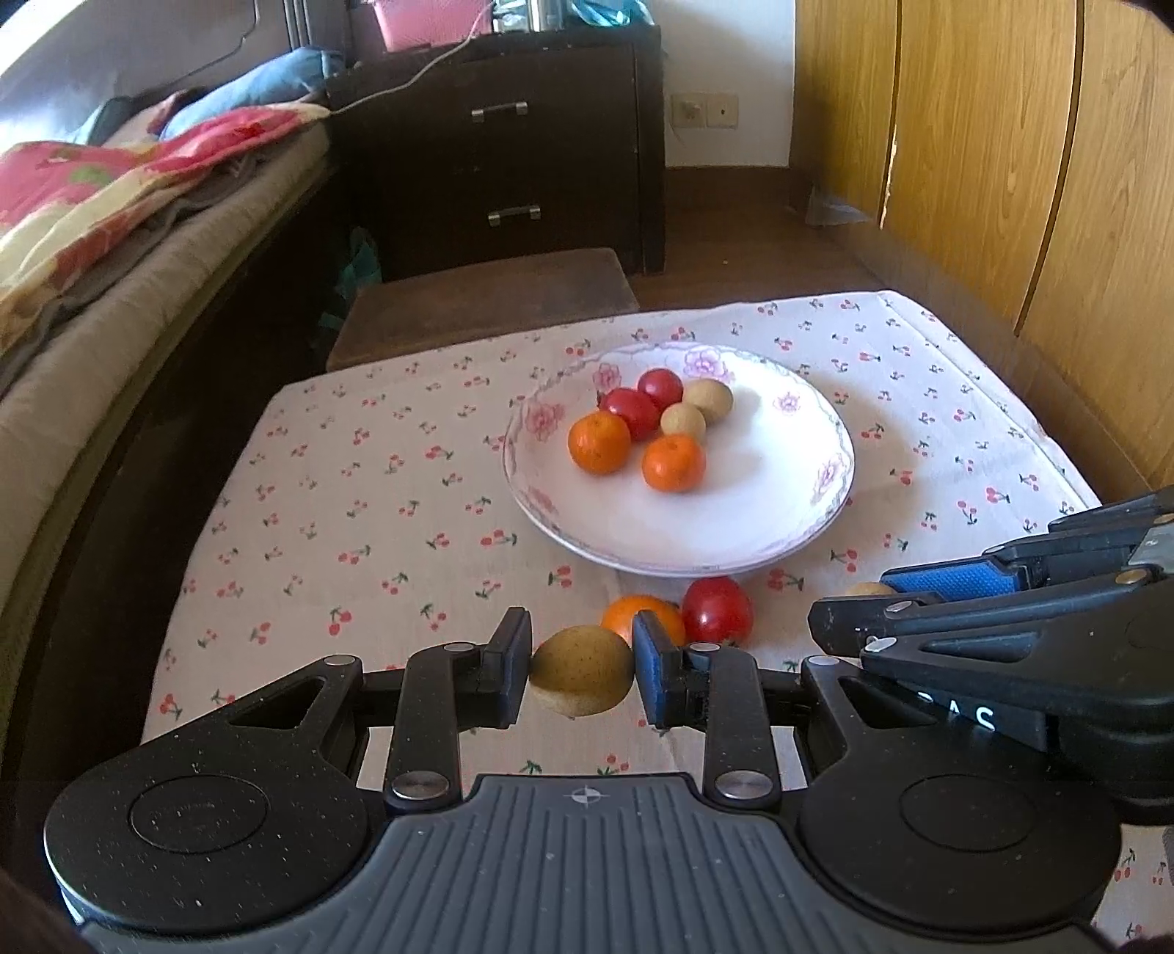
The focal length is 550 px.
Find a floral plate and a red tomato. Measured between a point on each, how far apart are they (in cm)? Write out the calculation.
Floral plate: pixel (780, 468), depth: about 29.5 cm
Red tomato: pixel (715, 607), depth: about 22.0 cm
Gap across the image: about 8.3 cm
Depth gap = 29.5 - 22.0 = 7.5 cm
Distance = sqrt(gap across the image^2 + depth gap^2) = sqrt(8.3^2 + 7.5^2) = 11.2 cm
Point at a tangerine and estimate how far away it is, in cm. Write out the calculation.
Location: (596, 439)
Opposite edges: (569, 432), (629, 452)
Apparent span = sqrt((629 - 569)^2 + (452 - 432)^2) = 63 px
Actual span: about 3.4 cm
Distance = focal length * actual span / apparent span = 550 * 3.4 / 63 = 29.7 cm
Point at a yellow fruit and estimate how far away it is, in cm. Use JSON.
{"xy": [580, 674], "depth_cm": 13.6}
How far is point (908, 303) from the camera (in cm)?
42.2
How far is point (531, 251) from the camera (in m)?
0.941
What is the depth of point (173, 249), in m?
0.330
